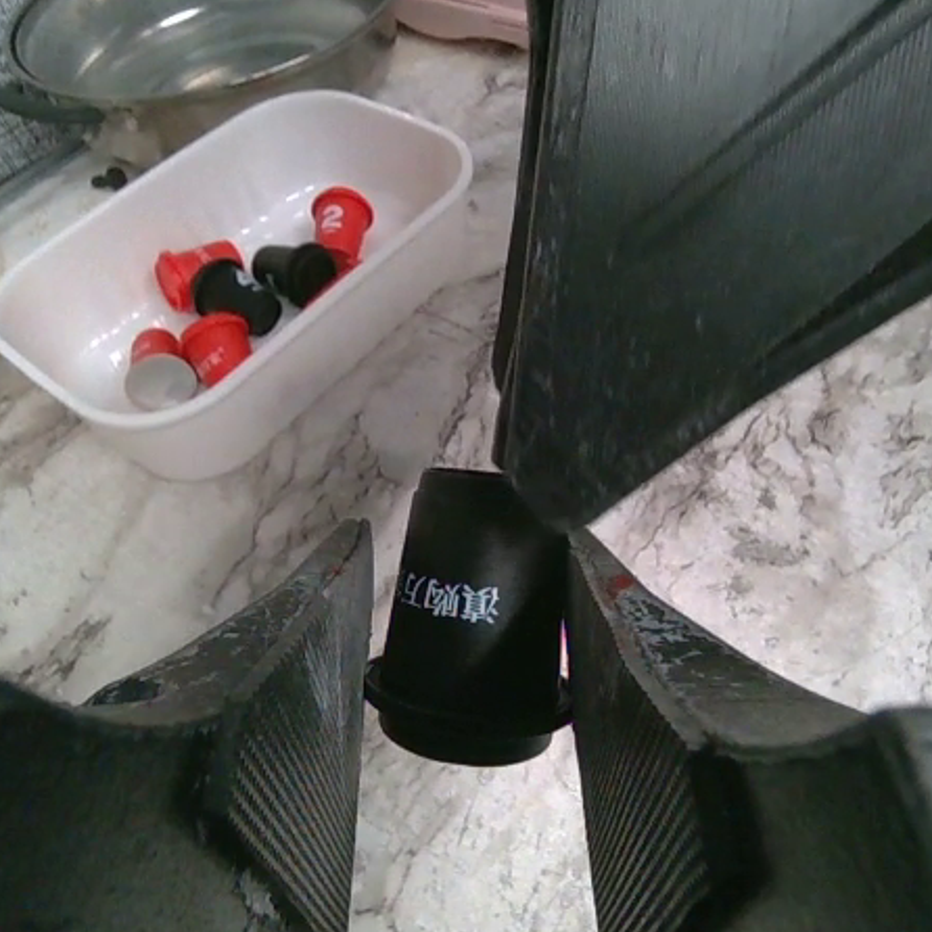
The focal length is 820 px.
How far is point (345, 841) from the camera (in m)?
0.110
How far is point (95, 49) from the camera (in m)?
0.582
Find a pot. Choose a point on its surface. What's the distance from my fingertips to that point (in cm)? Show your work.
Where the fingertips would meet: pixel (447, 542), depth ≈ 15.0 cm
Pot: pixel (151, 42), depth ≈ 60.4 cm
Ahead = object depth − fingertip depth = 60.4 − 15.0 = 45.4 cm
Right of the fingertips ≈ -24.0 cm
Down from the fingertips ≈ -31.7 cm
Straight-line distance = √(ahead² + right² + down²) = √(45.4² + (-24.0)² + (-31.7)²) = 60.3 cm
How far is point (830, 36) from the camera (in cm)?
8.4
